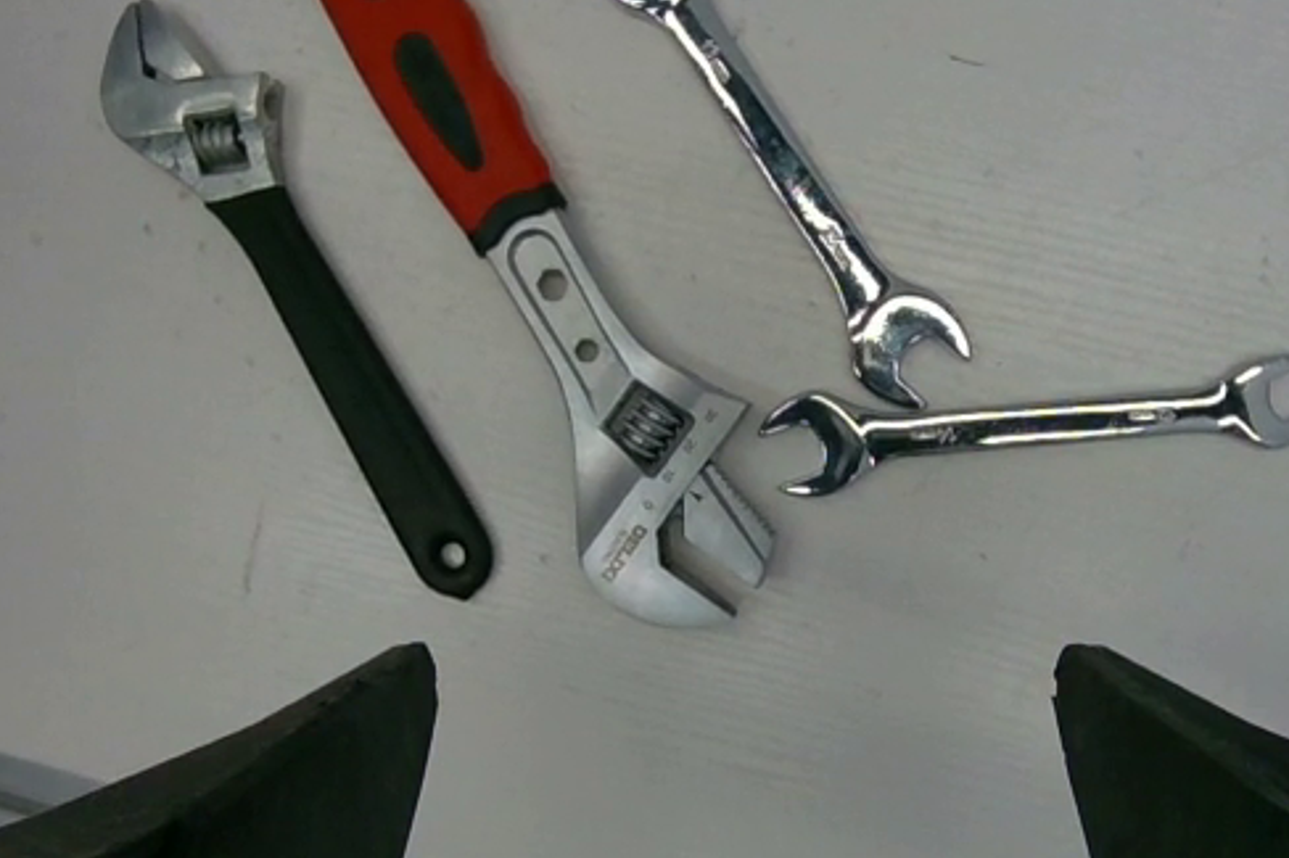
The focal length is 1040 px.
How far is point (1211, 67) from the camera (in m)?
0.270
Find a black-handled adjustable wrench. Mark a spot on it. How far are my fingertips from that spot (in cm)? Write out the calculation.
Where the fingertips would meet: at (738, 675), depth ≈ 14.9 cm
Black-handled adjustable wrench: at (207, 128), depth ≈ 28.9 cm
Forward = object depth − fingertip depth = 28.9 − 14.9 = 14.0 cm
Right of the fingertips ≈ -15.1 cm
Down from the fingertips ≈ -13.1 cm
Straight-line distance = √(forward² + right² + down²) = √(14.0² + (-15.1)² + (-13.1)²) = 24.4 cm
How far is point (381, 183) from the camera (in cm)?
29.5
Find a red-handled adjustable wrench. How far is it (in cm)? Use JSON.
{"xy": [648, 423], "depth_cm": 28.2}
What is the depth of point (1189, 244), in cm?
27.4
